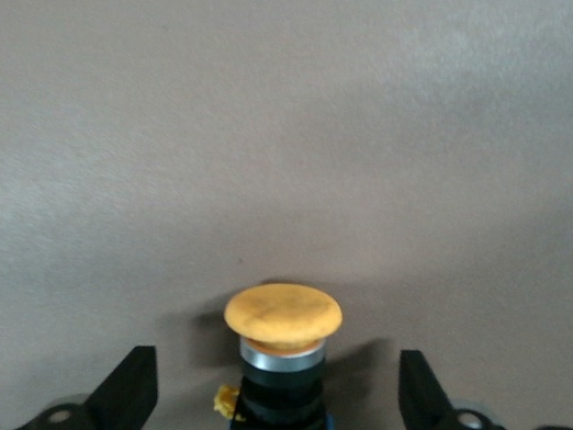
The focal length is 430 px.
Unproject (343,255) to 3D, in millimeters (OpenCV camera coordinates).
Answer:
(21, 15, 158)

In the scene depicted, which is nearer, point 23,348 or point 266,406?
point 266,406

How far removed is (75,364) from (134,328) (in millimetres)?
29

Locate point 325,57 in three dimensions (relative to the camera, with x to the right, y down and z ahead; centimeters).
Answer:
(1.4, -5.5, 14.9)

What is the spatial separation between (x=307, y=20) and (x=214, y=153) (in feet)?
0.187

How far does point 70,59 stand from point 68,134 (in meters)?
0.026

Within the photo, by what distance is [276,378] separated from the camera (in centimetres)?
13.5

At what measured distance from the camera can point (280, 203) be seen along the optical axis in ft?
0.514

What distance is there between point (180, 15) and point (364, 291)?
119mm

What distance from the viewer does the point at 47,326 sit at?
6.60 inches

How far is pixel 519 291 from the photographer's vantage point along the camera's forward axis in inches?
6.14

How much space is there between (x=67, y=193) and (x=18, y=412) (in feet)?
0.301

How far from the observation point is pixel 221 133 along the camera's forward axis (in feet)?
0.506

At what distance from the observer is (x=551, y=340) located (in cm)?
15.8

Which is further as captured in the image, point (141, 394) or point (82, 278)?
point (82, 278)

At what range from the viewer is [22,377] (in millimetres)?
171

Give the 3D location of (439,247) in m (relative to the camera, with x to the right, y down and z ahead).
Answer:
(0.057, 0.012, 0.156)

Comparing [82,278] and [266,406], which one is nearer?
[266,406]

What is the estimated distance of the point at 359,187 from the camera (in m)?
0.154

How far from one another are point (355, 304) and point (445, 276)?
0.116 ft

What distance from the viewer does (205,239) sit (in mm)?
160
